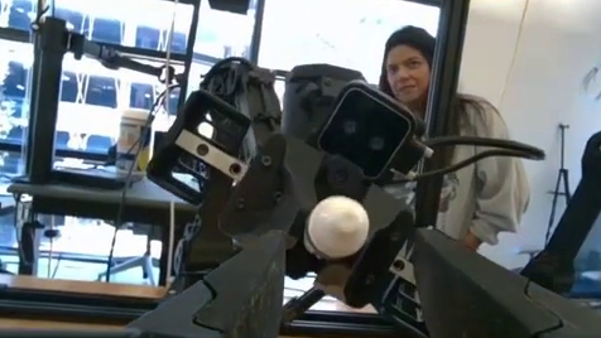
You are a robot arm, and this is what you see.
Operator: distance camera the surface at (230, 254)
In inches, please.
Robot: 25.7 in.
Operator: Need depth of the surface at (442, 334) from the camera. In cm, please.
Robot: 8.7 cm, roughly.
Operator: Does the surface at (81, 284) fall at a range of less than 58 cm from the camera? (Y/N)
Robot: N
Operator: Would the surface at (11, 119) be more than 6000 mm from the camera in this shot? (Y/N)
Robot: N
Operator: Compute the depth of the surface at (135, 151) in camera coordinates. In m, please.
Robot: Roughly 1.314 m.
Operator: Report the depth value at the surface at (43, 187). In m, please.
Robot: It's 0.952 m away.
